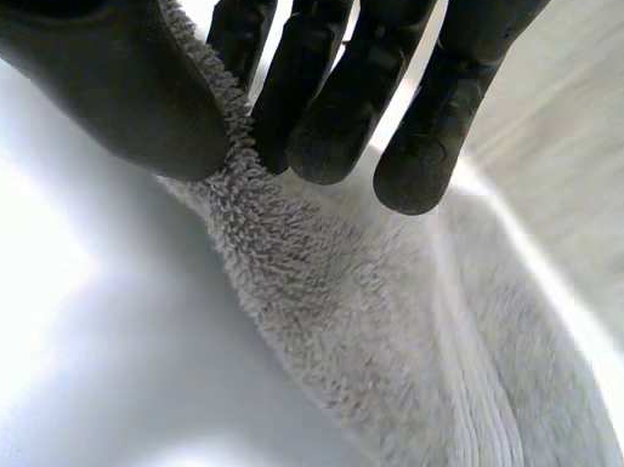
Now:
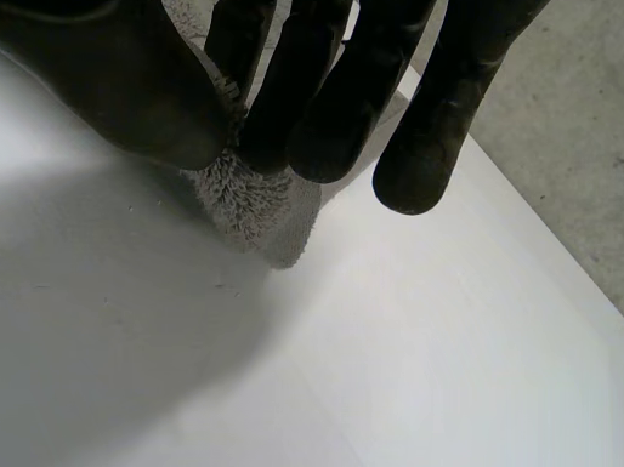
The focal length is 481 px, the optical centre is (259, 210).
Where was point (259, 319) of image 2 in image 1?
out of view
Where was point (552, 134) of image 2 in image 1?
out of view
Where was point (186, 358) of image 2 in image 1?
out of view
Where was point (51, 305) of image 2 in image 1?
out of view
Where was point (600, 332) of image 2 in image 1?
out of view
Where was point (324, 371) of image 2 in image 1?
out of view
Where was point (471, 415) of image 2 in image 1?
out of view
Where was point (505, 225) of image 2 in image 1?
out of view
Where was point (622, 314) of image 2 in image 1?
out of view
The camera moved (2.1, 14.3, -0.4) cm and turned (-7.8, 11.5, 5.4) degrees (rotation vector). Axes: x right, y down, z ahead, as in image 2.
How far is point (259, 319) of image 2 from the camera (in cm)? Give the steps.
Same point in image 1: out of view, so can't triangulate
Estimated depth ~ 17.7 cm
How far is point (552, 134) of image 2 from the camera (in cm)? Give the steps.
Same point in image 1: out of view, so can't triangulate
Estimated depth ~ 57.5 cm
